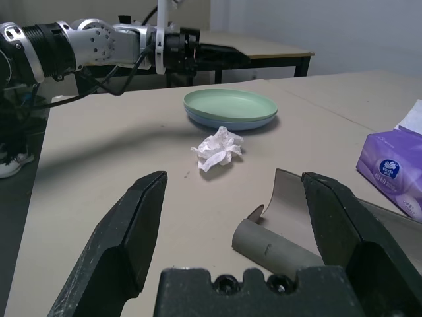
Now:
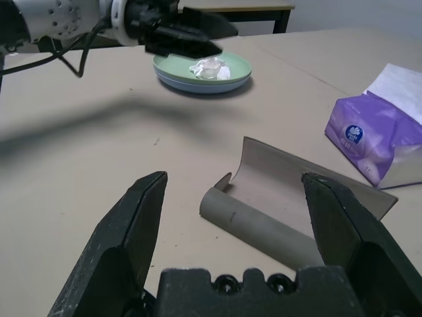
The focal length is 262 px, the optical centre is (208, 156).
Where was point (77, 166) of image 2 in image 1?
[111, 196]
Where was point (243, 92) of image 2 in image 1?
[269, 130]
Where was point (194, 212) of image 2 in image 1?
[227, 245]
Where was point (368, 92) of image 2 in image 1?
[400, 127]
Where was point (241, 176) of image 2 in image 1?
[273, 209]
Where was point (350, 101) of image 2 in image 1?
[382, 136]
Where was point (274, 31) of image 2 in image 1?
[295, 75]
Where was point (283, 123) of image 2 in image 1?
[312, 158]
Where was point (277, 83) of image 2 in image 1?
[303, 121]
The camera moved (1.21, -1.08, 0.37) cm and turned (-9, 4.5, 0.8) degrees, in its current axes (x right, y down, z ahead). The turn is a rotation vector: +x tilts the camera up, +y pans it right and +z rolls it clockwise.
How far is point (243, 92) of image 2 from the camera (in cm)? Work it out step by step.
Match in image 1: (269, 130)
Lens distortion: small
Corrected for the turn = (269, 130) rotated by (9, -4.5, -0.8) degrees = (248, 87)
Disparity in x = 248 - 243 = 5 px, too small to triangulate
Estimated depth ≈ 48.0 cm
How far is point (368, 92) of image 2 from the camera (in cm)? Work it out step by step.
Match in image 1: (400, 127)
Lens distortion: small
Corrected for the turn = (400, 127) rotated by (9, -4.5, -0.8) degrees = (374, 84)
Disparity in y = 84 - 92 = -8 px, too small to triangulate
Estimated depth ≈ 35.5 cm
